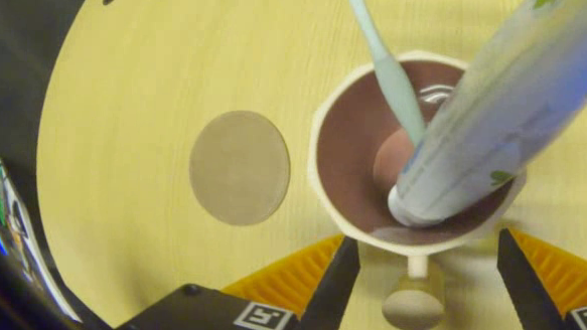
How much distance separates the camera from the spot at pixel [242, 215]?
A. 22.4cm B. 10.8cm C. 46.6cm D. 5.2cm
A

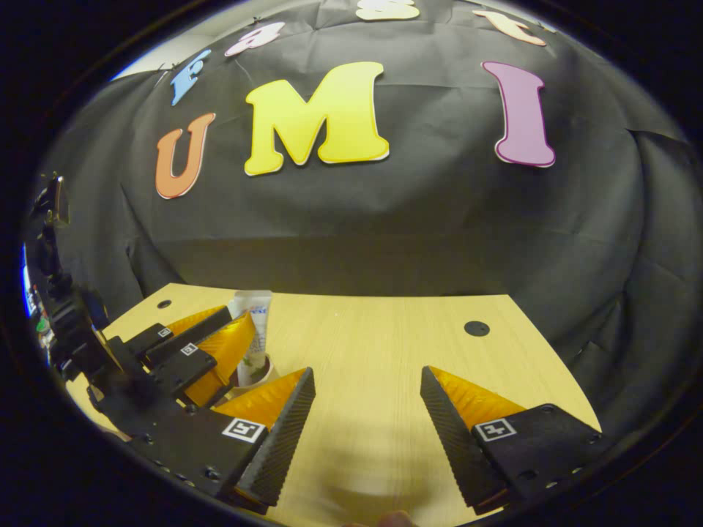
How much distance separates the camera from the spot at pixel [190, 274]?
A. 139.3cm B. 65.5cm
B

